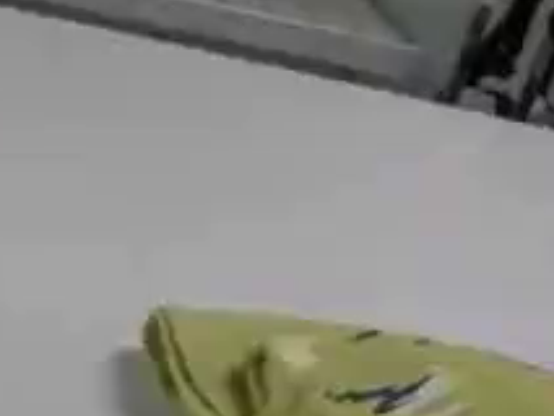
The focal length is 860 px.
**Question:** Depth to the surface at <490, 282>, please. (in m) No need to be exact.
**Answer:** 0.40

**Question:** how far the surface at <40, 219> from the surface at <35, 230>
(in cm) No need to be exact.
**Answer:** 1

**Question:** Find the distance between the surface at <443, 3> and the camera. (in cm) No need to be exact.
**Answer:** 105

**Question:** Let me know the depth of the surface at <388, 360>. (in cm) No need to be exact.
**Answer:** 29

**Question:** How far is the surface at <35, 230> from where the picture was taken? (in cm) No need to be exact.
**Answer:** 33

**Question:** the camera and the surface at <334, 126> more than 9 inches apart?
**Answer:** yep

